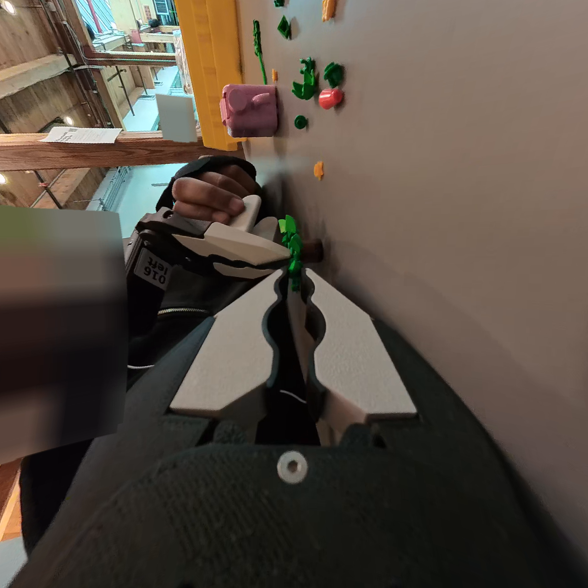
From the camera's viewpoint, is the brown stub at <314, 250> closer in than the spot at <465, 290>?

no

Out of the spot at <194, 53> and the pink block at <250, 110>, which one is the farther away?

spot at <194, 53>

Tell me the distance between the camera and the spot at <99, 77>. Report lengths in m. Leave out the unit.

4.708

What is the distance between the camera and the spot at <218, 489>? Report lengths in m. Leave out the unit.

0.047

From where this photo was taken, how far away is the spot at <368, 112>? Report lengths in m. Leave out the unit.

0.092

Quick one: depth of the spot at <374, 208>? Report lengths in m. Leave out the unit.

0.098

